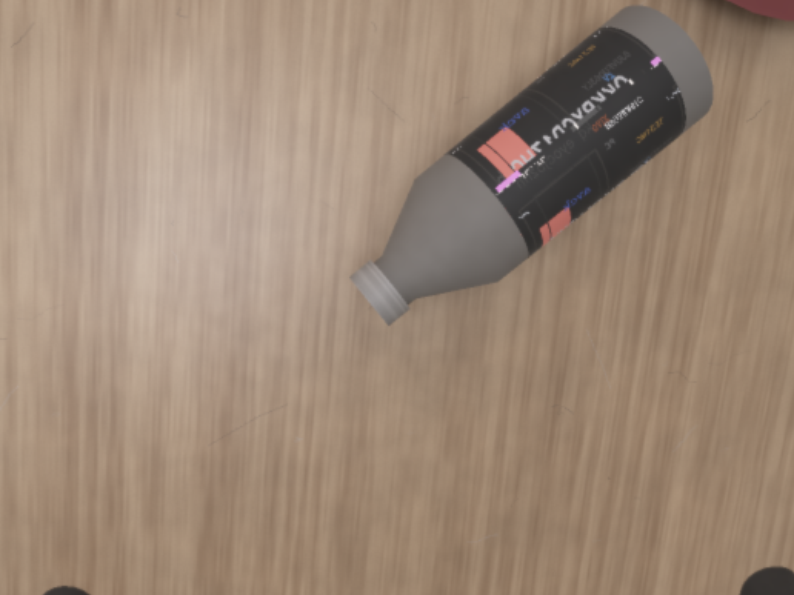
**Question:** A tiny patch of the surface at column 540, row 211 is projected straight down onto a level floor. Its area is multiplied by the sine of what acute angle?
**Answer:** 67°

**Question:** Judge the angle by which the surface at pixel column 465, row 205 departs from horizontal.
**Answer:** 21°

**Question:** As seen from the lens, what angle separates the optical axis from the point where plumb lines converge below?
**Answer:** 11°

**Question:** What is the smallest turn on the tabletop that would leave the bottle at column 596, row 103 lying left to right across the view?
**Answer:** 38°

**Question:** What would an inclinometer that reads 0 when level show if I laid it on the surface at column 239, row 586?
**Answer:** 0°

